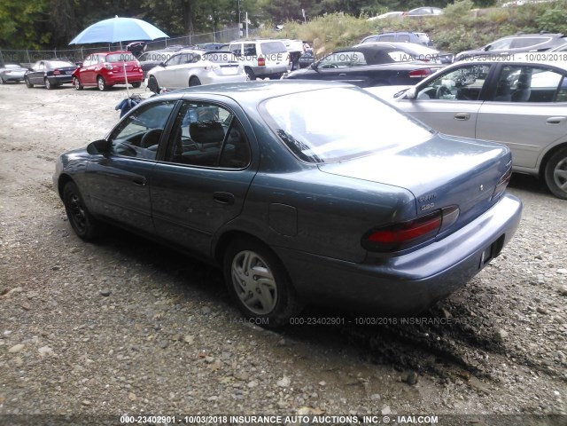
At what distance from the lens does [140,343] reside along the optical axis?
10.7ft

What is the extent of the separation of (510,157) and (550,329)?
1214 mm

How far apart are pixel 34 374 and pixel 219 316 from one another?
124cm

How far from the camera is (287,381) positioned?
283 centimetres

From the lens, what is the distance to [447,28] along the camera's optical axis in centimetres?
2745

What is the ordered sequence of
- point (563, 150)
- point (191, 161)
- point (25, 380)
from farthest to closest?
1. point (563, 150)
2. point (191, 161)
3. point (25, 380)

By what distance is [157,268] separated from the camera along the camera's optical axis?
4.38 meters

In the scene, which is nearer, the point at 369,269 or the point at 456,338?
the point at 369,269

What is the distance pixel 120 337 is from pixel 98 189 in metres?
1.70

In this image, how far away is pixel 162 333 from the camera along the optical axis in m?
3.38

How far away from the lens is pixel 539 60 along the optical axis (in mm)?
5836

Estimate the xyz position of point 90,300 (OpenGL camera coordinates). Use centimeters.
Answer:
(-156, -70, -388)

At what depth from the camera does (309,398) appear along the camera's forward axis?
2688mm

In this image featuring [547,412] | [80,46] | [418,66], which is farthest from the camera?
[80,46]

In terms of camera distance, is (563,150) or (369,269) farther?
(563,150)

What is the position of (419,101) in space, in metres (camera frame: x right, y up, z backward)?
(1.93, 1.58, -6.82)

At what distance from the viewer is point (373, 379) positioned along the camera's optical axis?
279 cm

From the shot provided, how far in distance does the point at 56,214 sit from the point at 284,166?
4.20 metres

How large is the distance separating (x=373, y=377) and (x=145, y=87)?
69.5ft

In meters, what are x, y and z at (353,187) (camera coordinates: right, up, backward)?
(0.38, 0.14, -2.65)

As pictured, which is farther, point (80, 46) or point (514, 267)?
point (80, 46)

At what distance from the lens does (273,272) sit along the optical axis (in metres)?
3.06

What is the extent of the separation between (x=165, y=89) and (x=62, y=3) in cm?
3651
